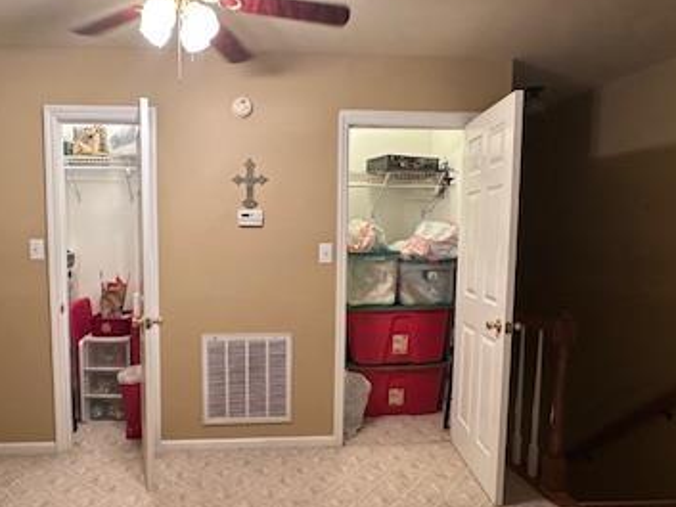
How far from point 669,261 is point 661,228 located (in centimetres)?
20

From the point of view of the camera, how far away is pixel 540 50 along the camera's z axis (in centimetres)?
289

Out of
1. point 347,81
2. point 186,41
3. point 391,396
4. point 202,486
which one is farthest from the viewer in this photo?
point 391,396

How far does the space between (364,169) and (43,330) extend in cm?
256

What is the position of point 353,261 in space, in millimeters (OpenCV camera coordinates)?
(67, 64, 3359)

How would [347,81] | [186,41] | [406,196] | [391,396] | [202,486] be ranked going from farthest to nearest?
[406,196] → [391,396] → [347,81] → [202,486] → [186,41]

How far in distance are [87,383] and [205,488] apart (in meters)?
1.33

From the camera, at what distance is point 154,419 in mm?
2462

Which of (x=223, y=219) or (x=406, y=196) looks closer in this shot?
(x=223, y=219)

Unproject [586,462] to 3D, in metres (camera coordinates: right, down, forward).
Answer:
(1.70, 1.49, 3.63)

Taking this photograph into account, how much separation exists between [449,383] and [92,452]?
233 centimetres

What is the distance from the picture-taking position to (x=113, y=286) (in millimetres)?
3245

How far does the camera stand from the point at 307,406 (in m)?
2.85

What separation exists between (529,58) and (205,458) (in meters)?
2.94

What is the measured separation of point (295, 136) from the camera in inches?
108

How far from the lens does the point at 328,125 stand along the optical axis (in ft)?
9.13

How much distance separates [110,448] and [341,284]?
1.70m

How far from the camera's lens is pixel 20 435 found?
2.47 m

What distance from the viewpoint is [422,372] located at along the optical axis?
3420 millimetres

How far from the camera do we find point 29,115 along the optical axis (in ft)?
7.96

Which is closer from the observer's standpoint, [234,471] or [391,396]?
[234,471]

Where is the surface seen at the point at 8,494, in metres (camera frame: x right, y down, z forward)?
(-1.63, 1.19, 2.08)
